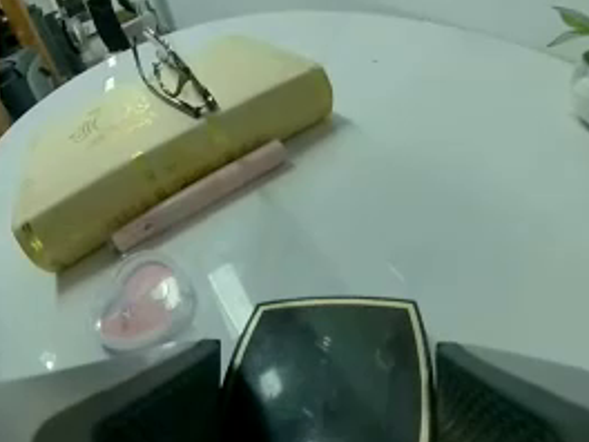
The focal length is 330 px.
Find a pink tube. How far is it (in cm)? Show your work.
Pixel: (201, 199)
Opposite edges: (113, 244), (285, 149)
Size in pixels = √((285 - 113)² + (244 - 149)²) = 196 px
Physical size ≈ 12.8 cm
Depth = focal length × physical size / size in pixels = 330 × 12.8 / 196 = 21.6 cm
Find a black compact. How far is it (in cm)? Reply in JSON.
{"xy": [320, 414], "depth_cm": 8.8}
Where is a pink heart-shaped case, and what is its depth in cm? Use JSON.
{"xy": [143, 306], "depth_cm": 16.3}
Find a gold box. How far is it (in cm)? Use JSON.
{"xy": [172, 146], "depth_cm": 20.1}
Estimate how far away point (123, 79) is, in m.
0.49
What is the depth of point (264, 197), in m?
0.21
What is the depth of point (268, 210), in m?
0.20
